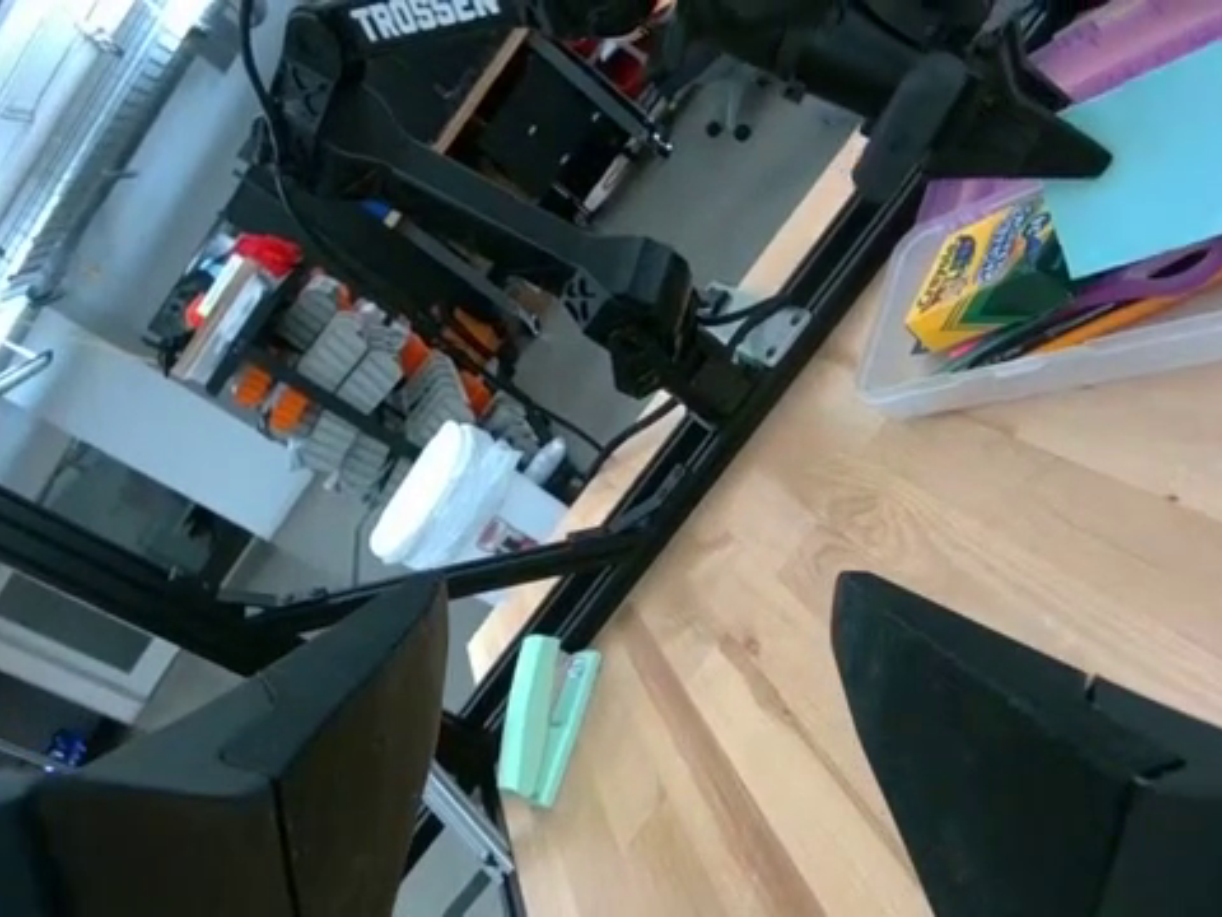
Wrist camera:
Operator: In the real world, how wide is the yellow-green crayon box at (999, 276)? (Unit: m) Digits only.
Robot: 0.085
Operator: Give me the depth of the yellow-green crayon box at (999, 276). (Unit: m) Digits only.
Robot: 0.426
